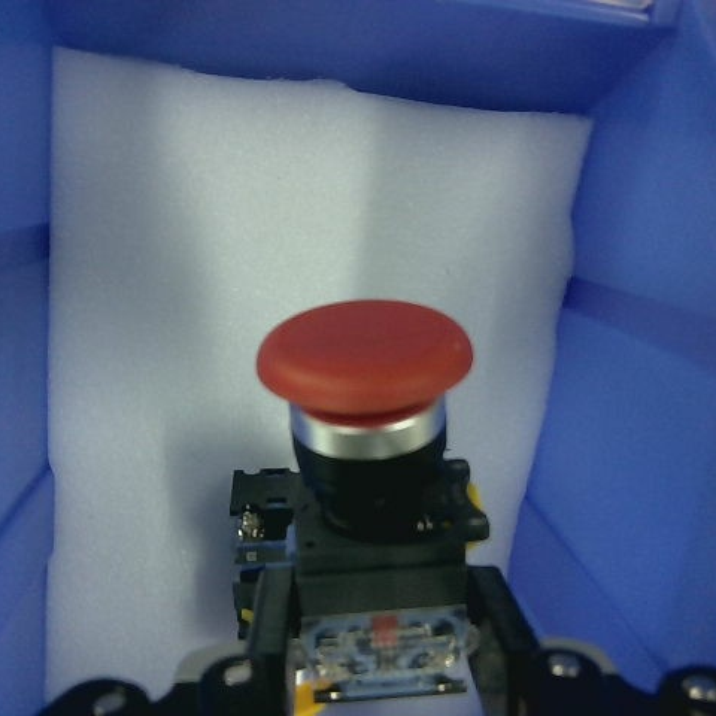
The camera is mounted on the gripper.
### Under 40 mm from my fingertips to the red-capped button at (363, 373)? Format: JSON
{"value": false}

